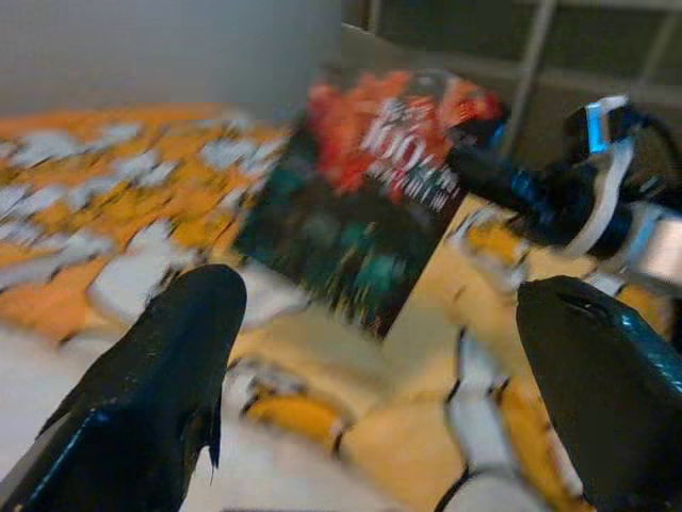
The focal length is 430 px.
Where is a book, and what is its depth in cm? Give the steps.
Position in the image: (360, 197)
Endpoints: (304, 289), (429, 69)
Size in pixels = sqrt((429 - 304)^2 + (289 - 69)^2) = 253 px
Actual size: about 20.1 cm
Distance from the camera = focal length * actual size / size in pixels = 430 * 20.1 / 253 = 34.2 cm
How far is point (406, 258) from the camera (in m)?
0.338
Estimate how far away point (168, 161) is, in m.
0.908
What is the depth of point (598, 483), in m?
0.072
